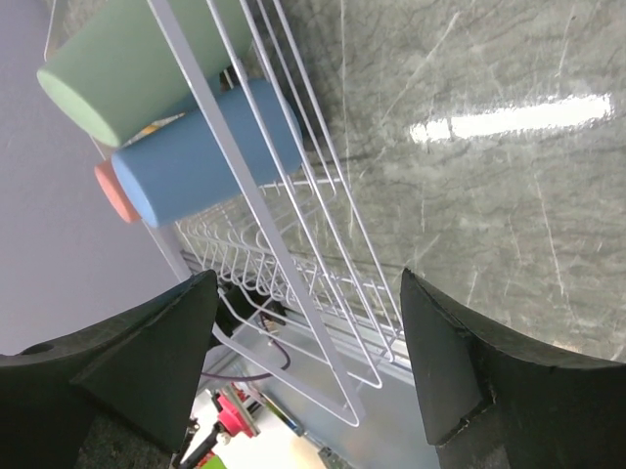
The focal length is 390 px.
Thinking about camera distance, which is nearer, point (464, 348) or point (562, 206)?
point (464, 348)

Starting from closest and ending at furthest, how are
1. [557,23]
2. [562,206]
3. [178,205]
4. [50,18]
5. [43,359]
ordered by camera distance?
[43,359] → [557,23] → [562,206] → [178,205] → [50,18]

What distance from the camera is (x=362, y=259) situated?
15.59 inches

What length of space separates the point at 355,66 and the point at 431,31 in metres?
0.065

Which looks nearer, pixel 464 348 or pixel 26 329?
pixel 464 348

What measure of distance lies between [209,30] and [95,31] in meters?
0.069

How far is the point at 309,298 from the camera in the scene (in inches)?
10.65

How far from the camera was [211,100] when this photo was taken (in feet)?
0.723

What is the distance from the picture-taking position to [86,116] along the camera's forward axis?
24.0 cm

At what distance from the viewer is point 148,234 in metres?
0.854

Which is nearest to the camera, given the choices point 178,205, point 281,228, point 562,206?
point 562,206

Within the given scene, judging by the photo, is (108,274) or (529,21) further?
(108,274)

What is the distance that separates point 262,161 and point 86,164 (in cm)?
63.8

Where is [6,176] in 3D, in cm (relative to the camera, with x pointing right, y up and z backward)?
(-57.1, 10.2, -69.1)

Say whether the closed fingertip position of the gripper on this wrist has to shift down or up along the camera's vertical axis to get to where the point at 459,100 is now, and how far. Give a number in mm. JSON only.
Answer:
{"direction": "up", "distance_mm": 99}

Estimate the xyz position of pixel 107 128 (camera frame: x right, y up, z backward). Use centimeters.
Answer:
(-13.3, 6.5, -23.7)

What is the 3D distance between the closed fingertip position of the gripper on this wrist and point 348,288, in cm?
30.2

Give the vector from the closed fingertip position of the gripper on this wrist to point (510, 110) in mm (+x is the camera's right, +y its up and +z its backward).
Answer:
(113, 87, -66)

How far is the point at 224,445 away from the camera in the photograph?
57.77 inches

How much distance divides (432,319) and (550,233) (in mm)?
178

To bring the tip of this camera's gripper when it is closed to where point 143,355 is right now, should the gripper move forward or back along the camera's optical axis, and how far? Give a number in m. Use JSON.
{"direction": "back", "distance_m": 0.062}

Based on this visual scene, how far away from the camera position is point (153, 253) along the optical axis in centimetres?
86.5

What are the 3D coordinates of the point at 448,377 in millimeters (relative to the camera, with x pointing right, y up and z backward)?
(30, -34, -89)

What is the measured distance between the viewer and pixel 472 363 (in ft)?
0.245

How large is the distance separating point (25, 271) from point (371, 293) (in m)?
0.685

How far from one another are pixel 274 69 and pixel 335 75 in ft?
0.235

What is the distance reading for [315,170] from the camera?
37.3 cm
